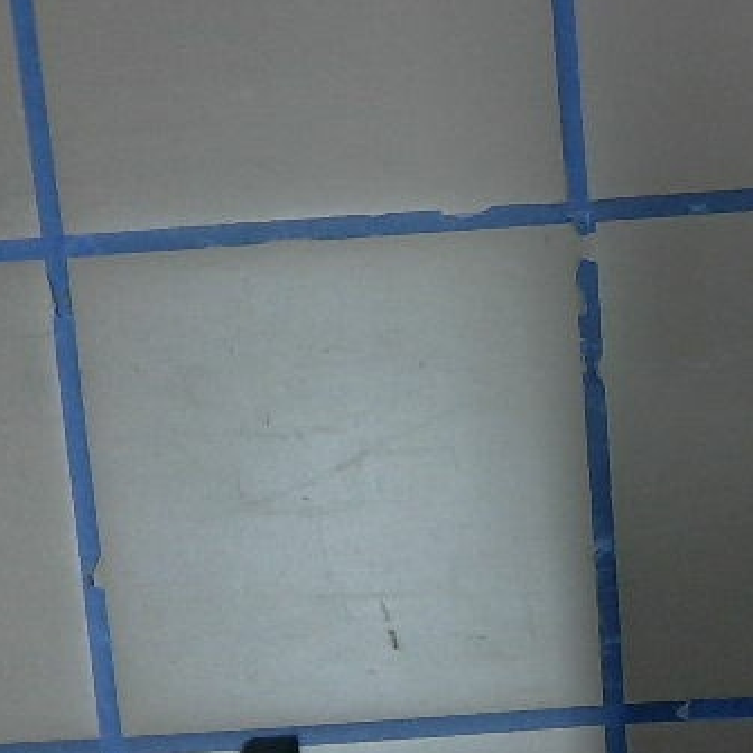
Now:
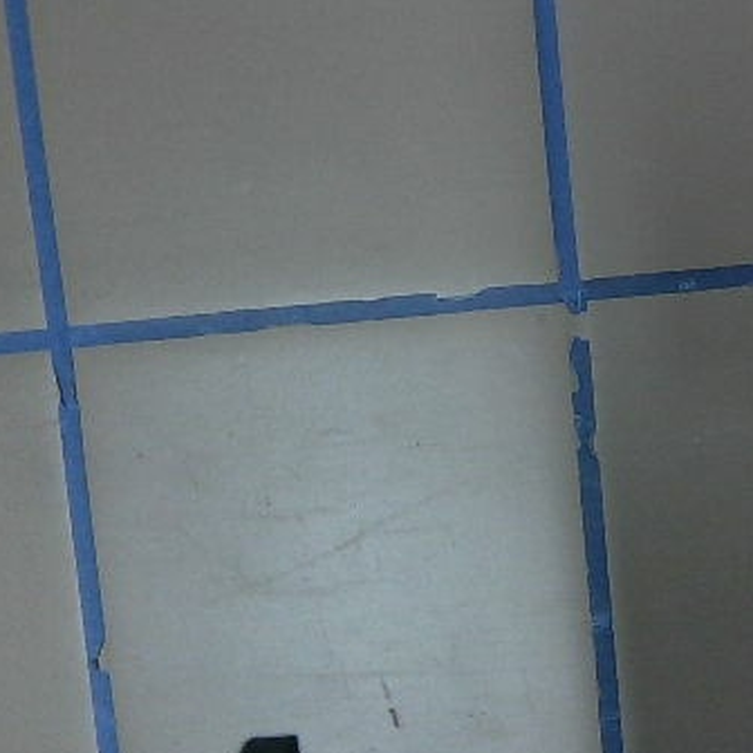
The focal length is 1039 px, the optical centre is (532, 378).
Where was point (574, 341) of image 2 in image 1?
[582, 263]
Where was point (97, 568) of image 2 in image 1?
[92, 484]
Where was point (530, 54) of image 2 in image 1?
out of view
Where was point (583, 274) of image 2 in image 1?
[593, 194]
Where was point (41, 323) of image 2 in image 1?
[35, 232]
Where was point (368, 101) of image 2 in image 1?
[377, 10]
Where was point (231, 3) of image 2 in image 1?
out of view
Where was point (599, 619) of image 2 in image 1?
[601, 545]
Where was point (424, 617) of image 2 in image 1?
[424, 539]
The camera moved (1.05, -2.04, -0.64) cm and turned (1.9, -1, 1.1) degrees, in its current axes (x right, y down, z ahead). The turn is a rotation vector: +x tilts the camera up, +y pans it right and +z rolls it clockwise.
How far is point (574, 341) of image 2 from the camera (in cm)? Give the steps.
Match in image 1: (582, 263)
Lens distortion: small
With the camera's turn undone = (582, 263) rotated by (-1.9, 1, -1.1) degrees = (598, 297)
Disparity in y = 297 - 341 = -44 px
Pixels from centre = 297 - 378 = -81 px
Depth = (focal length * move down - pixels from centre * move ahead) / disparity = (1039 * (-2.04) - (-81) * (-0.64)) / (-44) = (-2119.56 - 51.84) / (-44) = -2171.4 / (-44) = 49.4 cm
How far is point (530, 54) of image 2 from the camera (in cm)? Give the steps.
Match in image 1: out of view, so can't triangulate
Estimated depth ~ 47.4 cm
